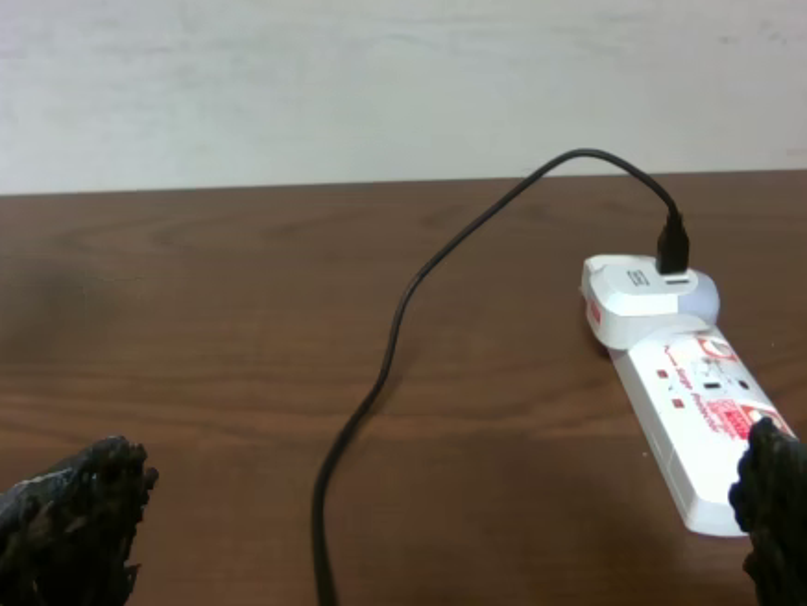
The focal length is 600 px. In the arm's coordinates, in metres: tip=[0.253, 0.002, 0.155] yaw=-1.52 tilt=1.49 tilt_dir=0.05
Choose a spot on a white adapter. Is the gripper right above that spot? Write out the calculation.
White adapter: at (700, 401)
Spot straight below the gripper: below the image
Offset right in the image ≈ 0.131 m
Offset up in the image ≈ 0.167 m
Image right, in the arm's axes = (cos(yaw), sin(yaw)) = (cos(-1.52), sin(-1.52)) = (0.051, -0.999)
Image up, in the arm's axes = (-sin(yaw), cos(yaw)) = (0.999, 0.051)
Move = offset right × image right + offset up × image up = 0.131 × (0.051, -0.999) + 0.167 × (0.999, 0.051) = (0.174, -0.122) m
New position = tip + move = (0.253, 0.002) + (0.174, -0.122) = (0.427, -0.120) m
Length of the move = √(0.174² + (-0.122)²) = 0.213 m
Lined up (within 0.02 m)? 0.213 ≥ 0.02, so no
